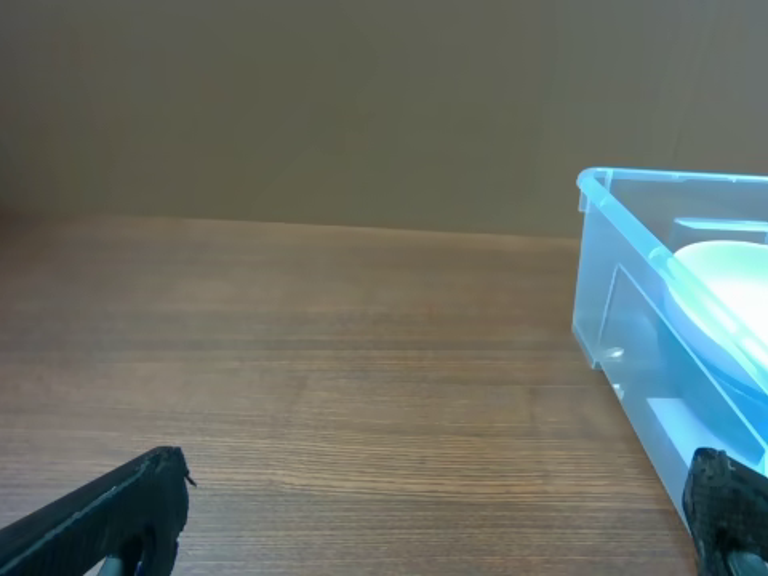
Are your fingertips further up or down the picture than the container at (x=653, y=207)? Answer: In the picture, the fingertips appear further down.
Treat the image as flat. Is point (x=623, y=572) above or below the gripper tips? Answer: Point (x=623, y=572) appears below the gripper tips in the image.
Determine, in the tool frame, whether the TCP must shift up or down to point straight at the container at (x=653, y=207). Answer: In the gripper frame, pointing straight at the container at (x=653, y=207) requires the gripper to move down.
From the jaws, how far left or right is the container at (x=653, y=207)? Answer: For the container at (x=653, y=207): 175 millimeters to the right.
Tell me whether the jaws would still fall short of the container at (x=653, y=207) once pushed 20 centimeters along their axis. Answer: yes
